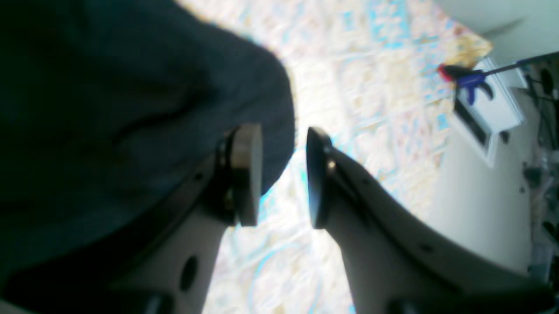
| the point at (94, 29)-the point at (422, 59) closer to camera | The point at (94, 29) |
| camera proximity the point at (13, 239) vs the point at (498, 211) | The point at (13, 239) |
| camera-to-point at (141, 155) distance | 7.2 in |
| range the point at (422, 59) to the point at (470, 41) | 6.4 in |
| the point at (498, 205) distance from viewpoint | 21.8 in |
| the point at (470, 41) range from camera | 18.3 in |
